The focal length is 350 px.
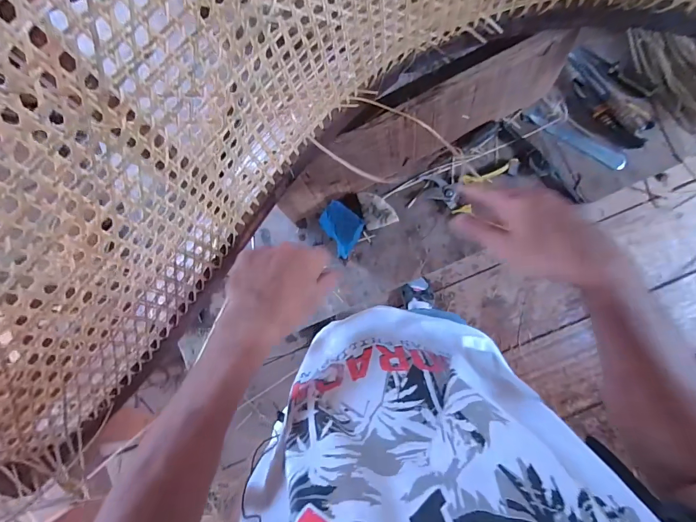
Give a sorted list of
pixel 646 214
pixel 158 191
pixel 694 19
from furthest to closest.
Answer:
pixel 646 214, pixel 694 19, pixel 158 191

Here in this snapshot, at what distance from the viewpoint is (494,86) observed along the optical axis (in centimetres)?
55.2

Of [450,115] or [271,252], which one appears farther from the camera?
[450,115]

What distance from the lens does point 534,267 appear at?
1.098 ft

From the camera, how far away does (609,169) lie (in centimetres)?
63.2

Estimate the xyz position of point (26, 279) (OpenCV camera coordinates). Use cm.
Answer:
(-25.5, 1.5, 28.1)

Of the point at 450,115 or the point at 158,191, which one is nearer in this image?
the point at 158,191

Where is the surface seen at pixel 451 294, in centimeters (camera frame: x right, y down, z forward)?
(39.1, 12.5, 133.8)

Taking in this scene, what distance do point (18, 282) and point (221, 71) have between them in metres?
0.239

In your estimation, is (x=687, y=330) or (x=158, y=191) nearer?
(x=158, y=191)

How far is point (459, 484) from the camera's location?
0.216 metres

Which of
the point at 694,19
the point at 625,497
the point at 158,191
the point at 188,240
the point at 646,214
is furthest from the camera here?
the point at 646,214

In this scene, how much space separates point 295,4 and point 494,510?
16.53 inches

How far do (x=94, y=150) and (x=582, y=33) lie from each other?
32.30 inches

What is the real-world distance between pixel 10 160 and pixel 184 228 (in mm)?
161

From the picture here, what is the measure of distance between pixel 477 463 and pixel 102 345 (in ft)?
1.233

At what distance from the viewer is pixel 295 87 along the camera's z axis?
0.403 meters

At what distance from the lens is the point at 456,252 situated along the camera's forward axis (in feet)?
2.085

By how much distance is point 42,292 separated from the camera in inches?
11.64

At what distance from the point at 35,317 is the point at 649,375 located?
522 mm

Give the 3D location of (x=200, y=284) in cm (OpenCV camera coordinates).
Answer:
(-18.6, 2.9, 44.8)

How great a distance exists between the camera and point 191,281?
0.433 m

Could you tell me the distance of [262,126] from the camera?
0.402 meters
